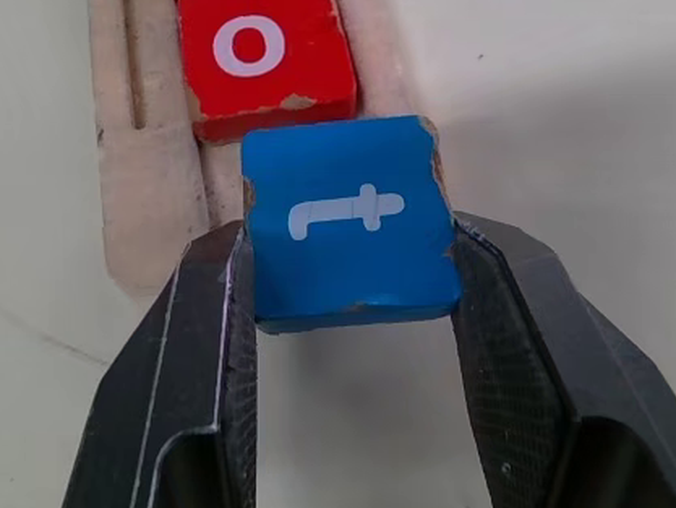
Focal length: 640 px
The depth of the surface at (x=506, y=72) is 12.9 centimeters.
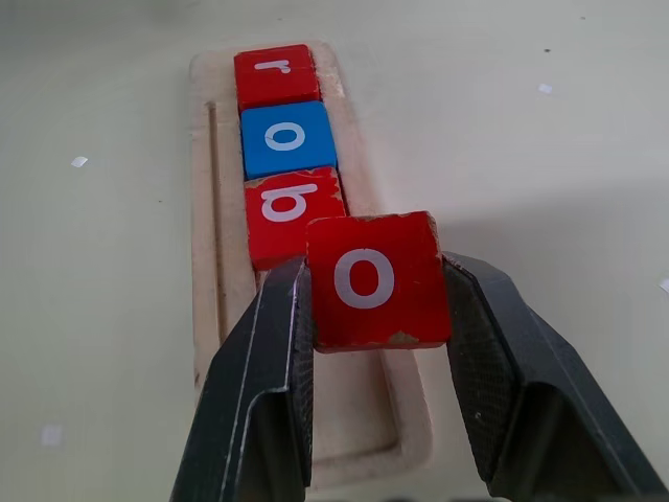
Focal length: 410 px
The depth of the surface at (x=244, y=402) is 5.7 centimeters.
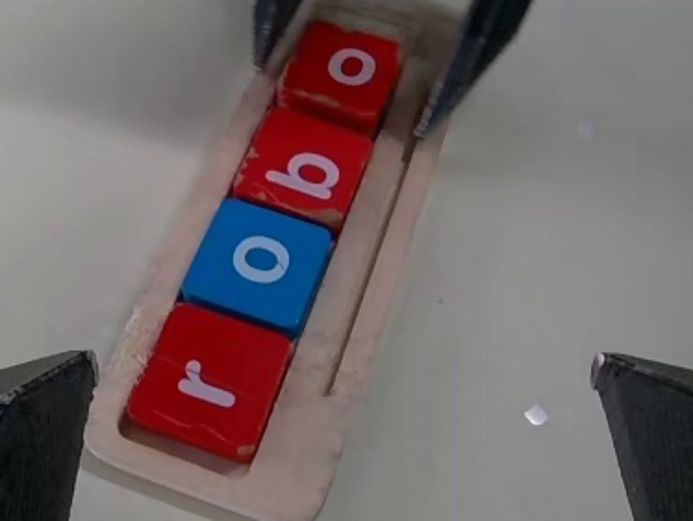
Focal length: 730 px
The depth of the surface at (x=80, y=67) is 22.3 centimeters.
